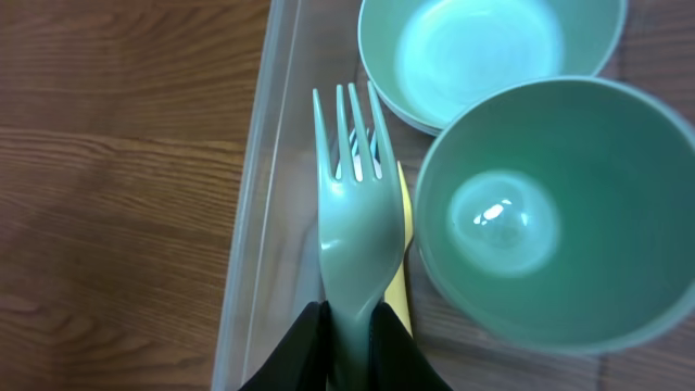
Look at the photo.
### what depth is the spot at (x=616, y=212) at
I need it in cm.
12.1 cm.

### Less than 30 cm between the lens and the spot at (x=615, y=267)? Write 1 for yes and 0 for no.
1

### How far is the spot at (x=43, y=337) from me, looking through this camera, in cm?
31.3 cm.

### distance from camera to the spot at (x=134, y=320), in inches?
11.2 in.

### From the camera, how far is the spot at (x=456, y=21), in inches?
8.5 in.

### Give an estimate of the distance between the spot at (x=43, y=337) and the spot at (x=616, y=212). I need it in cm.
42.8 cm.

